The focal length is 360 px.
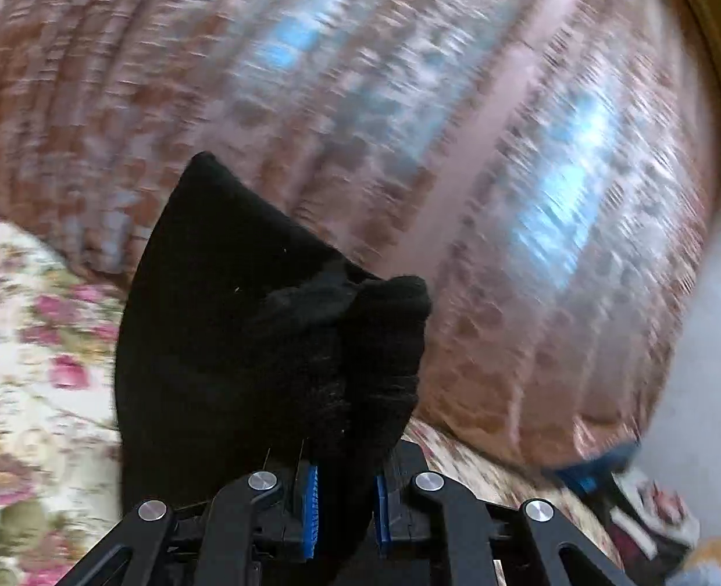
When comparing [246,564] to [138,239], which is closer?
[246,564]

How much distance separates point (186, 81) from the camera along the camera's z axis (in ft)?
1.320

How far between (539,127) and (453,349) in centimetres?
49.7

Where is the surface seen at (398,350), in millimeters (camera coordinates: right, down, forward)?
(10, 15, 93)

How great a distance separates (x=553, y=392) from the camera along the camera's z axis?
0.695 m

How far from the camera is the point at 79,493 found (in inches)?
7.47

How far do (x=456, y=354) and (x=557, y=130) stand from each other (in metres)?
0.523

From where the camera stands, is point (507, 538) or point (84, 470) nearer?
point (507, 538)

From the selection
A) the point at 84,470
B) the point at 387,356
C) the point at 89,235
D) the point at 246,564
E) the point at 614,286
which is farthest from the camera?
the point at 614,286

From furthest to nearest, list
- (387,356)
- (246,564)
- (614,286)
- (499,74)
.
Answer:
1. (614,286)
2. (499,74)
3. (387,356)
4. (246,564)

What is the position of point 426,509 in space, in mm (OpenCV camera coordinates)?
(15, 48, 69)

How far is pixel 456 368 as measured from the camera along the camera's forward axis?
2.466 feet

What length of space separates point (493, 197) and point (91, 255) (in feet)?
2.290

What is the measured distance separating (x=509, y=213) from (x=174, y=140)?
0.584 metres

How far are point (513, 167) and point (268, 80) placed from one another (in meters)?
0.445

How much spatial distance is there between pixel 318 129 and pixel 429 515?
20.85 inches

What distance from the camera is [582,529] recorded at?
0.615 metres

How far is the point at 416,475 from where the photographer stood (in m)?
0.077

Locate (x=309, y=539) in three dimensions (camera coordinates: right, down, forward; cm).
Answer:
(-1.0, 5.0, 6.0)

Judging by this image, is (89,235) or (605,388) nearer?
(89,235)

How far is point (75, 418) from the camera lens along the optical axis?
25.4cm

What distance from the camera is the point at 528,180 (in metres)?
0.610

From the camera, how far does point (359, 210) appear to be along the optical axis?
55.4 centimetres
